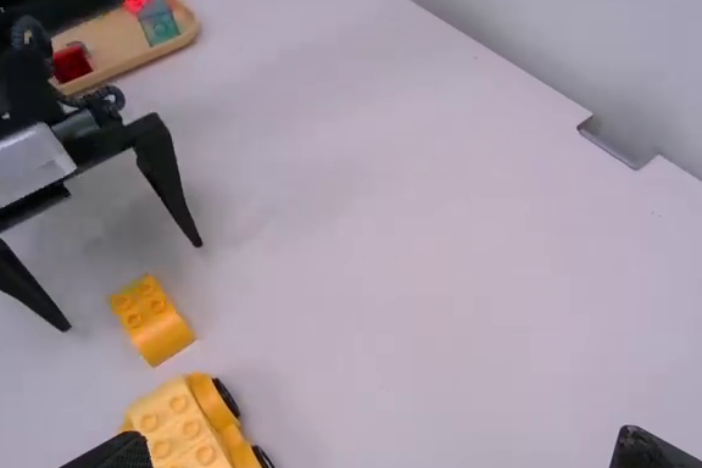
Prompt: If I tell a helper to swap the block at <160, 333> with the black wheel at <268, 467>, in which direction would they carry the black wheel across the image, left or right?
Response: left

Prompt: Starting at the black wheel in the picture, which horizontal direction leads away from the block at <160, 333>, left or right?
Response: right

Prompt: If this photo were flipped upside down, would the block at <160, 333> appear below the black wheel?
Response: yes

